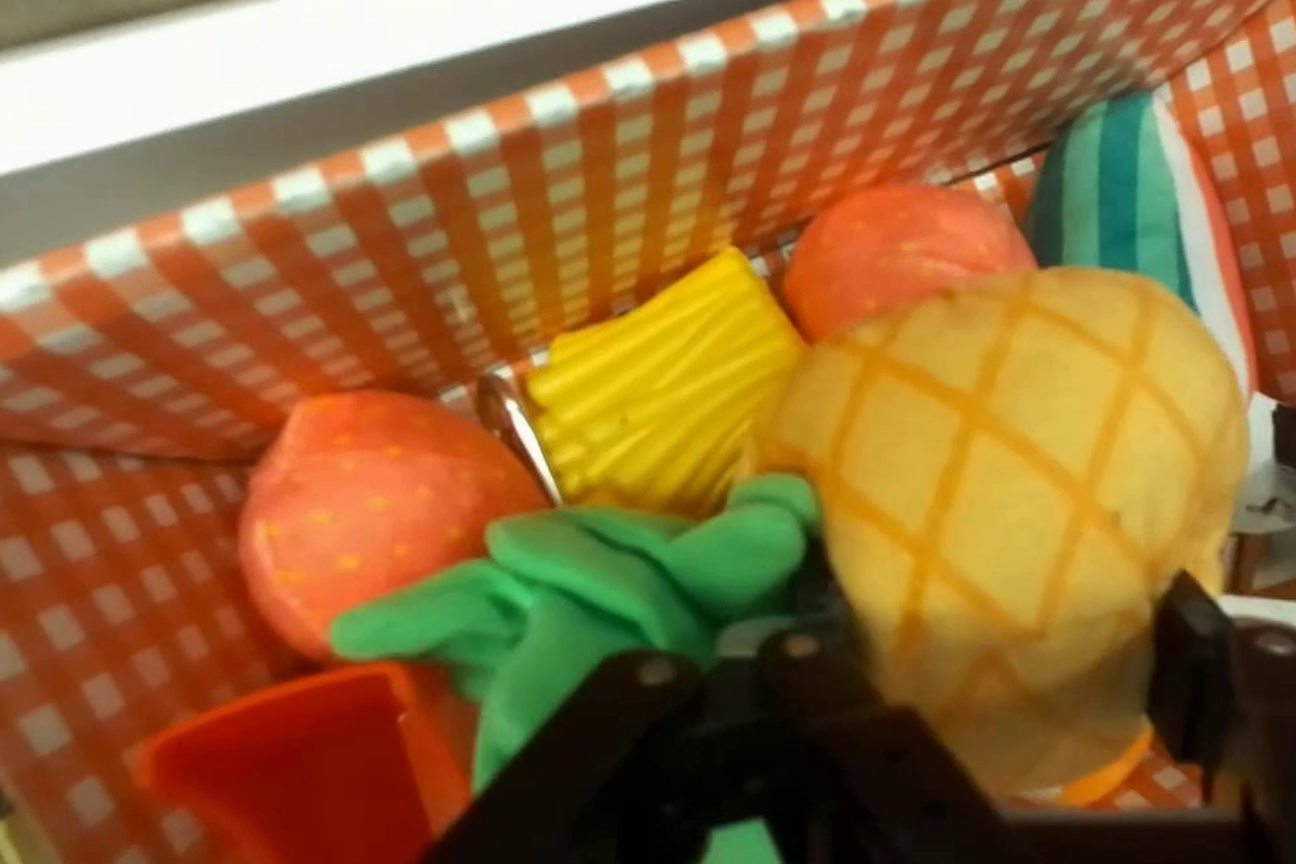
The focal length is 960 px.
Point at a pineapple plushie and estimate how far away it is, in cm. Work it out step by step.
Location: (1011, 429)
Endpoints: (929, 300), (1145, 689)
Apparent size = √((1145 − 929)² + (689 − 300)²) = 445 px
Actual size ≈ 6.8 cm
Distance = focal length × actual size ÷ apparent size = 960 × 6.8 ÷ 445 = 14.7 cm
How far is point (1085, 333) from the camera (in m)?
0.14
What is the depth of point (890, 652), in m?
0.14
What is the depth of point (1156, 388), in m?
0.14
